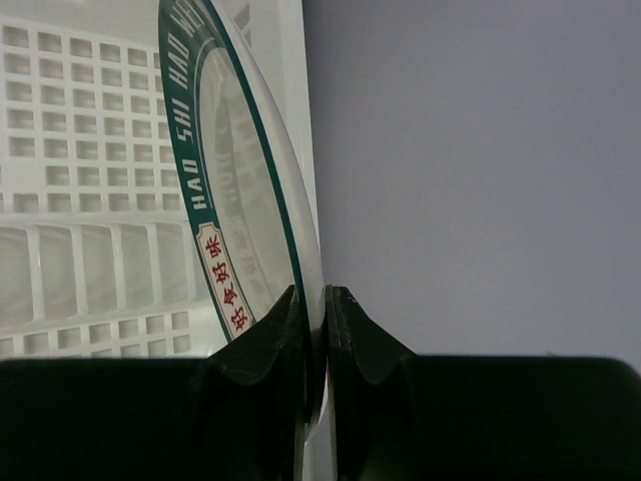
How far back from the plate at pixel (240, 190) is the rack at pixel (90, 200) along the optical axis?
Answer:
Around 4.2 inches.
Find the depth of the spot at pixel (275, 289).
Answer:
Around 7.2 inches.
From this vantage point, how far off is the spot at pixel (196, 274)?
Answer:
Around 12.5 inches.
